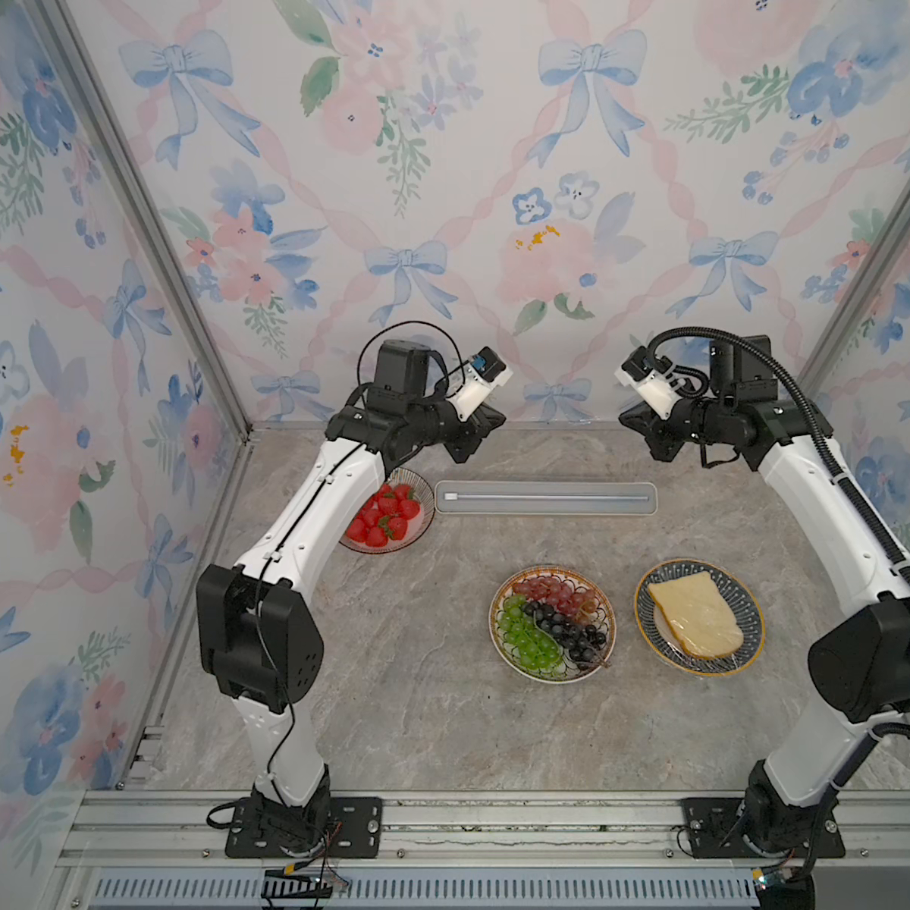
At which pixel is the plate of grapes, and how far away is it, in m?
(547, 625), 0.896 m
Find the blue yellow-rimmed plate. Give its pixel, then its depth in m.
(696, 613), 0.917 m
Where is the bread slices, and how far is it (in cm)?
(705, 623), 90.3 cm
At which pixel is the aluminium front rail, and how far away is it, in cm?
(547, 854), 74.8 cm
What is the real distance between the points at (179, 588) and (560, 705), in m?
0.711
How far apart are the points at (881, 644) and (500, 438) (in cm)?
84.4
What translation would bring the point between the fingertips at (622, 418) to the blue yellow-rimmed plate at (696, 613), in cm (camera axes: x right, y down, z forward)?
14.1, 30.6, 8.4
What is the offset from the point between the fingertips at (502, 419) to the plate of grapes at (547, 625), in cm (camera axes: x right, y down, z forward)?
7.5, 31.7, 7.1
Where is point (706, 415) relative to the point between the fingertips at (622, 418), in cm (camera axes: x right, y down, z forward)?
6.6, 1.3, -14.5
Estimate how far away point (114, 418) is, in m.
0.850
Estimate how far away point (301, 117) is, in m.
0.812
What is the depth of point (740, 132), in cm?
83.0
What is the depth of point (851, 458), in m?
1.058
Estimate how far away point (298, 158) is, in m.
0.854
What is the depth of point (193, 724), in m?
0.843
